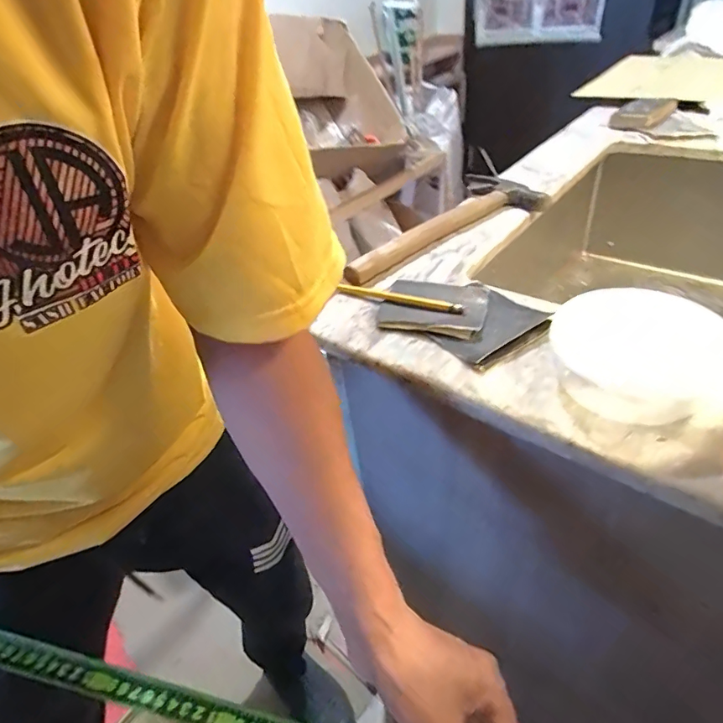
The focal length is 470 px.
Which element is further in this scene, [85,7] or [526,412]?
[526,412]

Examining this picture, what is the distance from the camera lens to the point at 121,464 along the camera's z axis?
38.5 centimetres

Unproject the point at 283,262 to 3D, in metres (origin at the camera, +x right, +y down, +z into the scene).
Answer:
(-0.043, -0.055, 0.261)

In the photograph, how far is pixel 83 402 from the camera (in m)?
0.285

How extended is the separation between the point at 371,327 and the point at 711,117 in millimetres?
749

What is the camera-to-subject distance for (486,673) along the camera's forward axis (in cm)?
30.7

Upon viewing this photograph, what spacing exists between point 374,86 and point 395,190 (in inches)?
16.76

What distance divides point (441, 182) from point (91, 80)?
187.8 centimetres

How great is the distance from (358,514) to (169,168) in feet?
0.763

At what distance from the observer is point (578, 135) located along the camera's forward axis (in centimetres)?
81.8

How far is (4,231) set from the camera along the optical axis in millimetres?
177

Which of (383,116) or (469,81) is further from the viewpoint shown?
(469,81)

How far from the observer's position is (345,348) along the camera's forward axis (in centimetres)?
42.3

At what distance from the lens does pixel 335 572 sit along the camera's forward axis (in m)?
0.311

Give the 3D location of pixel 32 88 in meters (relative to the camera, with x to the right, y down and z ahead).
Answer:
(-0.111, -0.092, 0.159)

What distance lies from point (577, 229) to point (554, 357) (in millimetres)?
590

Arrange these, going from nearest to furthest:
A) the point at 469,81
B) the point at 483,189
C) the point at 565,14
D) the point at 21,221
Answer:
the point at 21,221 < the point at 483,189 < the point at 565,14 < the point at 469,81

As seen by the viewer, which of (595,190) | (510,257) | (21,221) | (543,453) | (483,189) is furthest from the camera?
(510,257)

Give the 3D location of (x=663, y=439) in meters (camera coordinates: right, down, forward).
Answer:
(0.196, 0.050, 0.305)

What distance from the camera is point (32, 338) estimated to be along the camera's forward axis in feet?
0.702

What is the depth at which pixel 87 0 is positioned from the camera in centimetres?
15.6

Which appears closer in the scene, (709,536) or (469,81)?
(709,536)

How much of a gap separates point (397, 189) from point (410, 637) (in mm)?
1845
